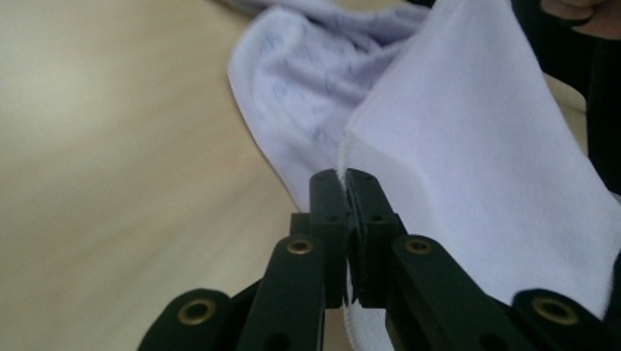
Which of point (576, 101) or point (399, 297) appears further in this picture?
point (576, 101)

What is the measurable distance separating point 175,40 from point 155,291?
227 millimetres

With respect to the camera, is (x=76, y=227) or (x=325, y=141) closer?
(x=76, y=227)

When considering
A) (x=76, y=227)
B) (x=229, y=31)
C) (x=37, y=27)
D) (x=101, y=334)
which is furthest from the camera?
(x=229, y=31)

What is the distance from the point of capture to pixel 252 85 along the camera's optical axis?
0.264 metres

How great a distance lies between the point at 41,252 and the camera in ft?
0.502

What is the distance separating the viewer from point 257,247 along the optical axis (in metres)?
0.185

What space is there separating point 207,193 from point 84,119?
0.097 m

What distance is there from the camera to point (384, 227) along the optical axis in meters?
0.076

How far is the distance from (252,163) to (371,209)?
0.152m

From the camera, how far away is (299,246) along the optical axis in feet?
0.234

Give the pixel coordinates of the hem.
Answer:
[341, 157]

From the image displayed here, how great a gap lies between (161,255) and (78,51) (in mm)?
187

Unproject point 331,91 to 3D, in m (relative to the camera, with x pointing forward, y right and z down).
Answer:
(0.282, 0.019, -0.075)

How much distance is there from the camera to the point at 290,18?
12.11 inches

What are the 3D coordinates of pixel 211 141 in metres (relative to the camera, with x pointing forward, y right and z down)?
(0.225, -0.070, -0.025)

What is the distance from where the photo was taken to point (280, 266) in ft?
0.209

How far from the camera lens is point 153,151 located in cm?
20.6
